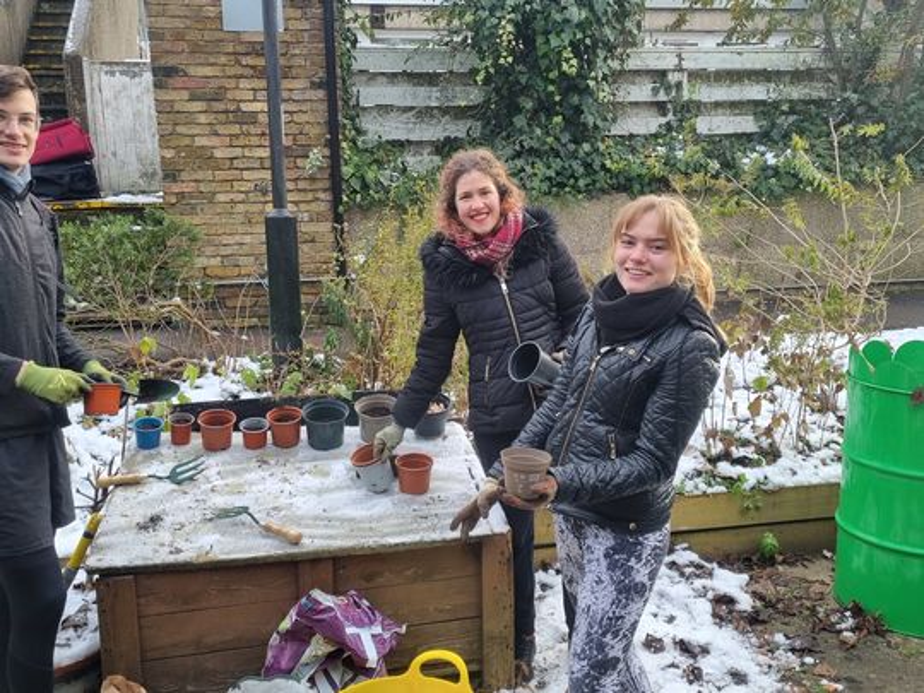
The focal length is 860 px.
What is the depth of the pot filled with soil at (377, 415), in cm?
338.1
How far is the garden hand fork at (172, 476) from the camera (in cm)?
303.1
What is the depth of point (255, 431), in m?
3.305
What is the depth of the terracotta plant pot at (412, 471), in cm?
295.1
